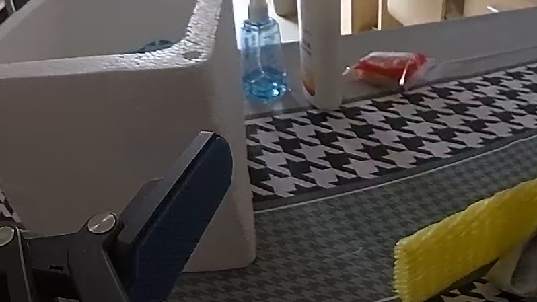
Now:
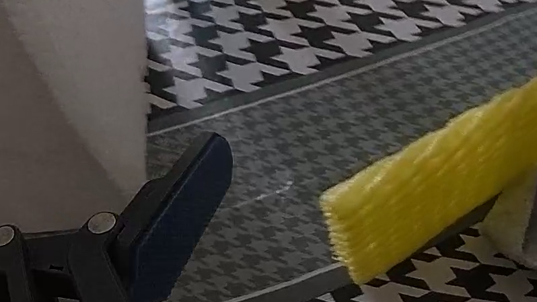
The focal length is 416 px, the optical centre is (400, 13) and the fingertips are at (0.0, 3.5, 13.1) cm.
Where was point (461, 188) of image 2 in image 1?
[475, 247]
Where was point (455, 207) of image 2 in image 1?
[471, 260]
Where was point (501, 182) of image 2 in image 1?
[499, 251]
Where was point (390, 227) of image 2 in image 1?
[432, 266]
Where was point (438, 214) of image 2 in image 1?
[460, 264]
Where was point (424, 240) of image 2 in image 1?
[450, 282]
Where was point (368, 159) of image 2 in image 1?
[415, 231]
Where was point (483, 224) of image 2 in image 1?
[488, 274]
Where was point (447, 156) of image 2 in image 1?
[467, 225]
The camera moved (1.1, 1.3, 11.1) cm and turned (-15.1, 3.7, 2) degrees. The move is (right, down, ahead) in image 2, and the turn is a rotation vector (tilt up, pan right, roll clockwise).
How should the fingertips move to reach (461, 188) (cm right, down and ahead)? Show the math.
In image 1: (475, 247)
Lens distortion: too large to triangulate
Depth ≈ 14.2 cm
Right of the camera ≈ 2.2 cm
Down from the camera ≈ 6.4 cm
Offset = (right, down, depth) - fingertips = (2.2, 6.4, 14.2) - (0.0, 3.5, 13.1) = (2.2, 2.9, 1.1) cm
Between the fingers? no
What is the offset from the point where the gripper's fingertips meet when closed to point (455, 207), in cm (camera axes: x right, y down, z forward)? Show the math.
In image 1: (471, 260)
Lens distortion: too large to triangulate
Depth ≈ 14.8 cm
Right of the camera ≈ 2.1 cm
Down from the camera ≈ 7.5 cm
Offset = (right, down, depth) - fingertips = (2.1, 7.5, 14.8) - (0.0, 3.5, 13.1) = (2.1, 4.0, 1.7) cm
Between the fingers? no
